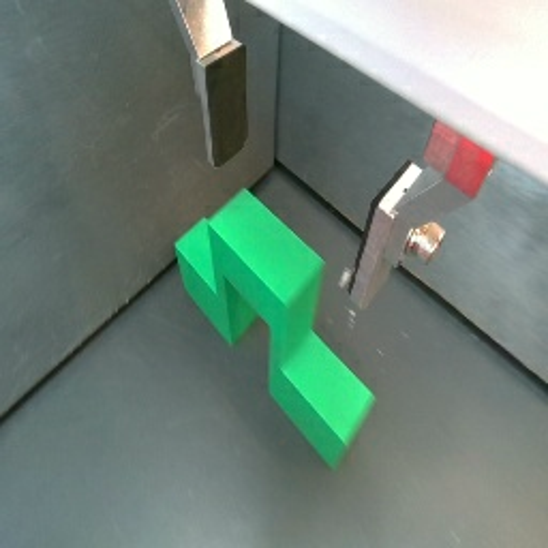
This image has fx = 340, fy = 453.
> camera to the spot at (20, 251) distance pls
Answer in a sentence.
The range from the camera to the spot at (20, 251) is 23.3 cm.
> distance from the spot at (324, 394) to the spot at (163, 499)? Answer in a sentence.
The Euclidean distance from the spot at (324, 394) to the spot at (163, 499) measures 11.6 cm.
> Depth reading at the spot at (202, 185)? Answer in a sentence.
The camera is separated from the spot at (202, 185) by 30.9 cm.
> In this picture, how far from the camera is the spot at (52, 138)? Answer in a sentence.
The range from the camera to the spot at (52, 138) is 24.1 cm.
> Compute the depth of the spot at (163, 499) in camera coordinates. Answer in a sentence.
The distance between the camera and the spot at (163, 499) comes out to 21.6 cm.
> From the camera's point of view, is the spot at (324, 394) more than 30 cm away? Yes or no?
no
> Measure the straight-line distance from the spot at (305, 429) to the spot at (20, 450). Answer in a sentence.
The distance from the spot at (305, 429) to the spot at (20, 450) is 19.5 cm.
